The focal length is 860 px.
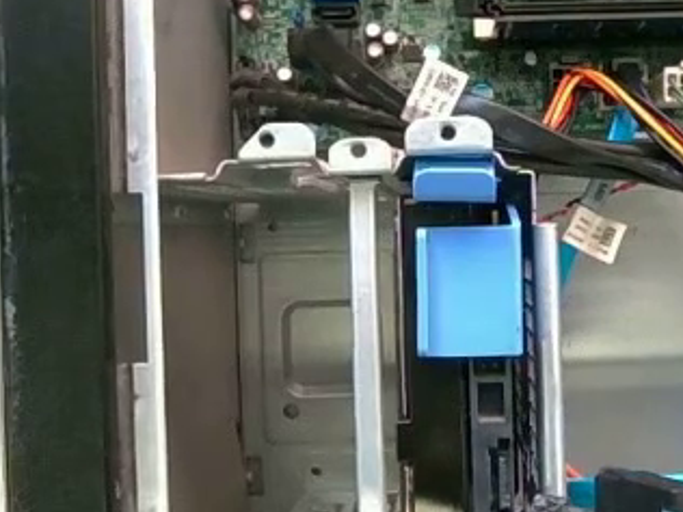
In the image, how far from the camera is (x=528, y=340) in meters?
0.177

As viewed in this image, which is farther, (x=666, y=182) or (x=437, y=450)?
(x=666, y=182)

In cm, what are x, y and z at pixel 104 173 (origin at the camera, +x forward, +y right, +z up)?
(16.1, -4.2, 1.5)

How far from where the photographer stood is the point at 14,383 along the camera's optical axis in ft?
0.534

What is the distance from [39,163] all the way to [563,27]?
0.605 feet

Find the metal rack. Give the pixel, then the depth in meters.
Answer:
(362, 342), 0.175 meters

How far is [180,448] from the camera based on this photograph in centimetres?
24.5

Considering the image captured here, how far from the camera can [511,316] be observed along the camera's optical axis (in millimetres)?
169

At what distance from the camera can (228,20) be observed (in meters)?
0.312

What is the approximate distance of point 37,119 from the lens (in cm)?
16.0

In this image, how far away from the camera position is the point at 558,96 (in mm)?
268

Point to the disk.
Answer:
[500,437]

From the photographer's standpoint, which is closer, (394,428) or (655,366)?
(394,428)

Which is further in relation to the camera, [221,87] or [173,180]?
[221,87]

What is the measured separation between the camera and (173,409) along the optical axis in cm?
24.3

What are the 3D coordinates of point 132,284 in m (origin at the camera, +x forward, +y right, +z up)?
(0.166, -0.038, -0.005)

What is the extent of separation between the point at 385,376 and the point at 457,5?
165 mm

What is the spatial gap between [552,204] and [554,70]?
4.9 cm

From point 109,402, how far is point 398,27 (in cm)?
19.1
